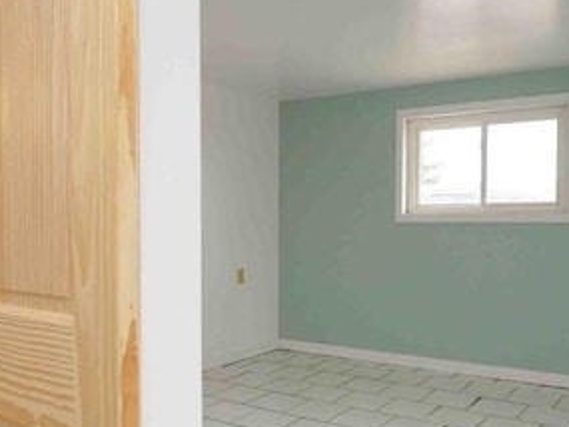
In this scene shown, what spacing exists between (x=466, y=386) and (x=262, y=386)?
1594 millimetres

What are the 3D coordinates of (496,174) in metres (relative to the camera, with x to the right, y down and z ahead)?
(1.78, -0.32, 4.23)

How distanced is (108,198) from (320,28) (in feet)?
9.41

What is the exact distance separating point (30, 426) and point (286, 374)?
12.2 ft

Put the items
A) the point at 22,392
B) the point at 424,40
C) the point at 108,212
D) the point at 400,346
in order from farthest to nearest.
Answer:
the point at 400,346
the point at 424,40
the point at 22,392
the point at 108,212

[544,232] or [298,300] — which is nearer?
[544,232]

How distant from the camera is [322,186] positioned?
5069 millimetres

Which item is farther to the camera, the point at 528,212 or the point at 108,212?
the point at 528,212

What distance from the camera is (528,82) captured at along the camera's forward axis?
3.99m

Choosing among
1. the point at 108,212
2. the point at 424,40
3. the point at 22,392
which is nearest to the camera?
the point at 108,212

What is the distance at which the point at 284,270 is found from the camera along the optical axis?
5.30 meters

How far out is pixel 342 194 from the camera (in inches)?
194

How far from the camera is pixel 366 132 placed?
481 cm

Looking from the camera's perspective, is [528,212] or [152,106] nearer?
[152,106]

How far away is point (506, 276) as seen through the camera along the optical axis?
402 centimetres

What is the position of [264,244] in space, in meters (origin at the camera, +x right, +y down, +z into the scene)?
(-0.17, 0.32, 5.23)

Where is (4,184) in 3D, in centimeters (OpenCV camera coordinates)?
(-46, -4, 94)

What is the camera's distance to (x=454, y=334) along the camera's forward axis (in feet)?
14.0

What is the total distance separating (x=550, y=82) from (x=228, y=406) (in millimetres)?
3394

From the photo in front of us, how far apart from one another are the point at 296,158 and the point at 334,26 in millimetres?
2068

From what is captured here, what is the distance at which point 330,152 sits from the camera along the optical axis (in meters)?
5.02

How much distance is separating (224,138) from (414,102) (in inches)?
68.0

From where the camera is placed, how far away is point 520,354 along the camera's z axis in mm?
3933
